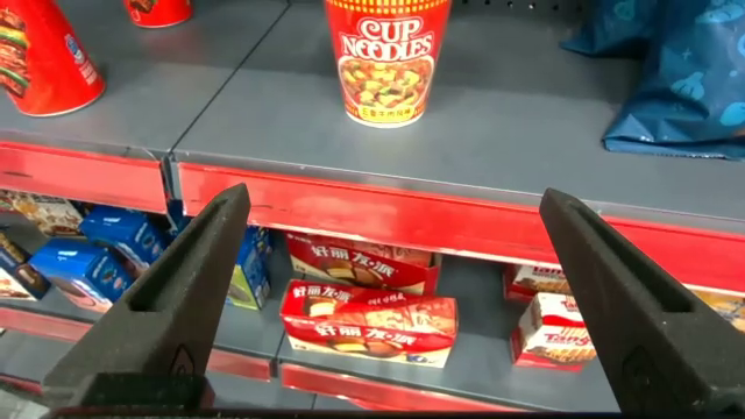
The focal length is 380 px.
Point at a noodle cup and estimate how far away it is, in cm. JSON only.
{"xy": [387, 30], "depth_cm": 24.4}
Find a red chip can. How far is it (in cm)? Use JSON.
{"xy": [52, 83], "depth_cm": 29.2}
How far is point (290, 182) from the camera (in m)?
0.272
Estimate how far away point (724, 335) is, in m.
0.072
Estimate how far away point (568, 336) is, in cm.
51.2
